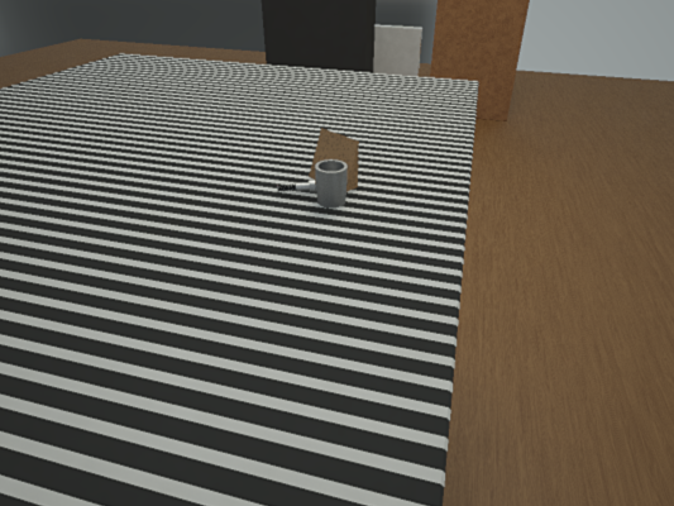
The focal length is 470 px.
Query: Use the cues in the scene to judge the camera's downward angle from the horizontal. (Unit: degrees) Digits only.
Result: 35
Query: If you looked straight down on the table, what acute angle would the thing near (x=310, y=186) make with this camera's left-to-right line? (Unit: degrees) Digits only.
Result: 6
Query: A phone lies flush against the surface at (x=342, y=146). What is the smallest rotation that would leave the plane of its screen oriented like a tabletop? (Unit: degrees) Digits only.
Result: 68
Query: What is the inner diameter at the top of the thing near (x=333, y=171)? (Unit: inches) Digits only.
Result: 1
